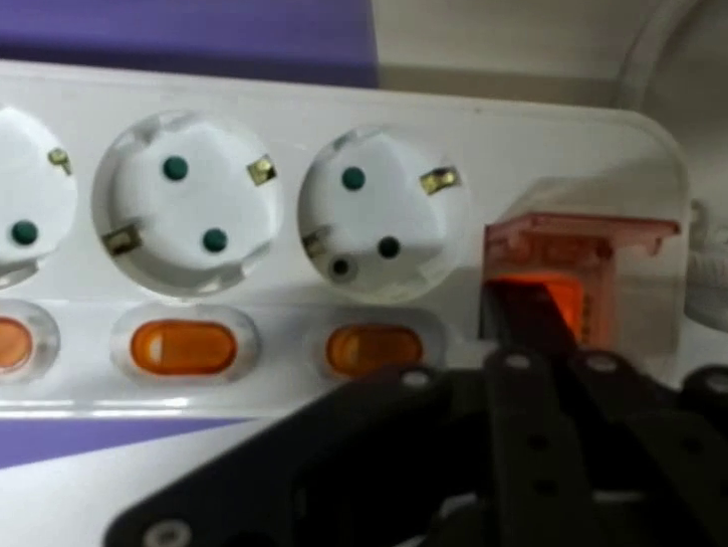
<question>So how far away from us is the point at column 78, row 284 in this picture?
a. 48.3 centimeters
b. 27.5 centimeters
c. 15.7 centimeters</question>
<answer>c</answer>
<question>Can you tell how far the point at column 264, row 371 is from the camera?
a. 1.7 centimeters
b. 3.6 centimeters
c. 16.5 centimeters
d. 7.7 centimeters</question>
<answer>c</answer>
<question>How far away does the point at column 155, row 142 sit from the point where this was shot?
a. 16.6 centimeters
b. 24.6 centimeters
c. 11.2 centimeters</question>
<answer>a</answer>
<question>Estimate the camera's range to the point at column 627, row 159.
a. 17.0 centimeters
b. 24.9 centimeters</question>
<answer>a</answer>
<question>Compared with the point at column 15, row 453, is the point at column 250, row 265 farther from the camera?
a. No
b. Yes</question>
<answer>a</answer>
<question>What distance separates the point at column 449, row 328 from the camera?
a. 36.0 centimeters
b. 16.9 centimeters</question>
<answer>b</answer>
